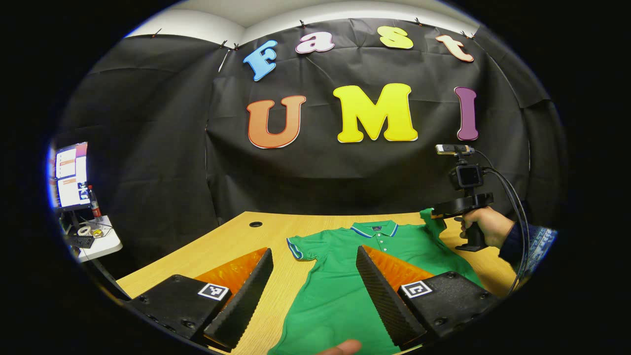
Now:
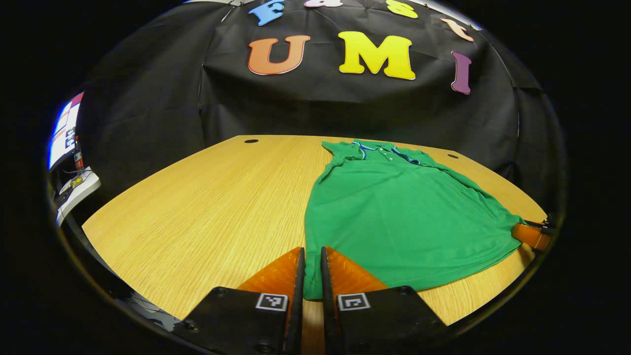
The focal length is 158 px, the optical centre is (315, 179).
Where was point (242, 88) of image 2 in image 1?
[245, 161]
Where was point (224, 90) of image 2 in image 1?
[229, 161]
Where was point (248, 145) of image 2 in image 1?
[252, 230]
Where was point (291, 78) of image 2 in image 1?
[291, 153]
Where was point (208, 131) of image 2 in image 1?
[219, 203]
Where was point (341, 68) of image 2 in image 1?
[339, 137]
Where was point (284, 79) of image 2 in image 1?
[284, 153]
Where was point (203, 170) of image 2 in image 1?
[210, 259]
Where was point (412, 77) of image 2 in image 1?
[414, 136]
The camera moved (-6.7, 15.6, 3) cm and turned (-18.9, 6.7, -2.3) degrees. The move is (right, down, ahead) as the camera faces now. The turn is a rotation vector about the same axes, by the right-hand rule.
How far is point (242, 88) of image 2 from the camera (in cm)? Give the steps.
Match in image 1: (245, 161)
Lens distortion: too large to triangulate
Depth ≈ 57.5 cm
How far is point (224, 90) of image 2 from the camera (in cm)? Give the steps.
Match in image 1: (229, 161)
Lens distortion: too large to triangulate
Depth ≈ 57.4 cm
